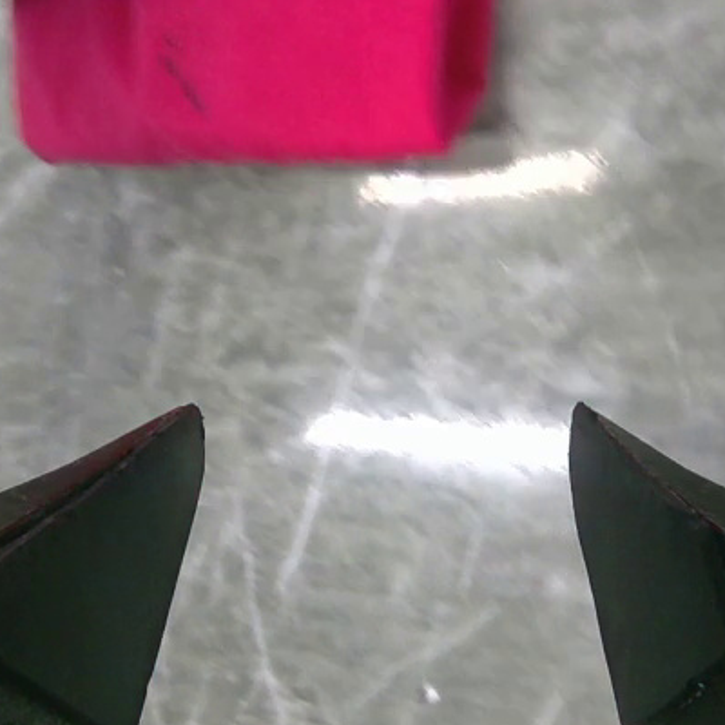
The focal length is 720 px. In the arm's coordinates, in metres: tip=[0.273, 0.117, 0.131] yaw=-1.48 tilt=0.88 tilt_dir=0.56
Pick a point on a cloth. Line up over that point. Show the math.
Cloth: pixel (189, 33)
Spot straight below the gripper: (560, 354)
Error right in the image: about -0.138 m
Error up in the image: about 0.121 m
Image right, in the arm's axes = (cos(yaw), sin(yaw)) = (cos(-1.48), sin(-1.48)) = (0.091, -0.996)
Image up, in the arm's axes = (-sin(yaw), cos(yaw)) = (0.996, 0.091)
Move = error right * image right + error up * image up = -0.138 * (0.091, -0.996) + 0.121 * (0.996, 0.091) = (0.108, 0.148) m
Target = tip + move = (0.273, 0.117) + (0.108, 0.148) = (0.381, 0.265) m
Distance to move = sqrt(0.108^2 + 0.148^2) = 0.183 m
Already lined up (within 0.02 m)? 0.183 >= 0.02, so no
